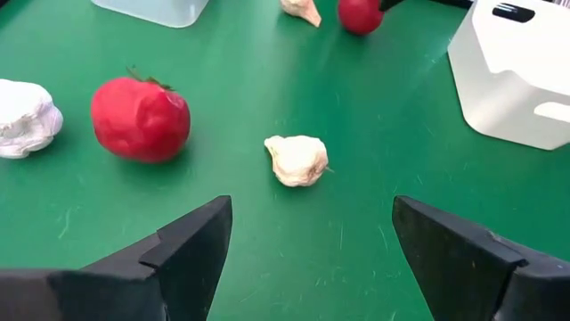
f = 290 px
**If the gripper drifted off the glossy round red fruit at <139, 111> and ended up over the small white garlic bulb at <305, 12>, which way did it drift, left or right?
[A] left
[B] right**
B

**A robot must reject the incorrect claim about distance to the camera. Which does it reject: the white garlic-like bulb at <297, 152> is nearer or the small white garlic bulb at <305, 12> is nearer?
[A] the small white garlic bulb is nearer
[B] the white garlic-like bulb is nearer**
A

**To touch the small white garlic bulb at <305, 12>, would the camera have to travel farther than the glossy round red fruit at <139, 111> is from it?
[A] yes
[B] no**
A

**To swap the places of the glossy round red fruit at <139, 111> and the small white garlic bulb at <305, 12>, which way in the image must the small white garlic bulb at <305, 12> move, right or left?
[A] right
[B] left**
B

